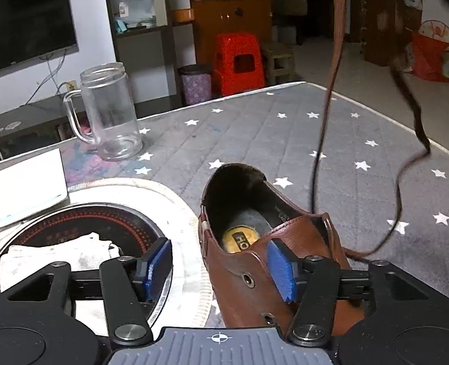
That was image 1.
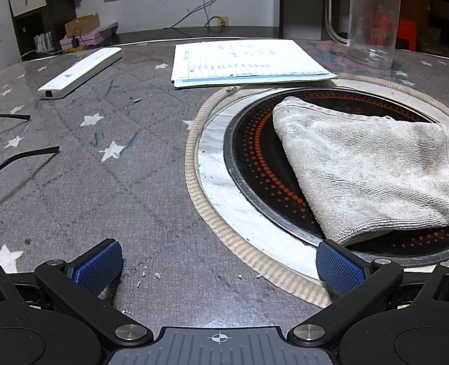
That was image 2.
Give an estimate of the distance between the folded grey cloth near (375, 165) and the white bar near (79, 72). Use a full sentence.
A straight line from the folded grey cloth near (375, 165) to the white bar near (79, 72) would be 371 mm long.
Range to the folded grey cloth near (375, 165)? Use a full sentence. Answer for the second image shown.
The distance from the camera to the folded grey cloth near (375, 165) is 197 mm.
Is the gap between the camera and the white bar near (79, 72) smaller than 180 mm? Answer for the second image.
no
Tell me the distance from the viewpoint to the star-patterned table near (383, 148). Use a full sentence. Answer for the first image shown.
The camera is separated from the star-patterned table near (383, 148) by 430 mm.
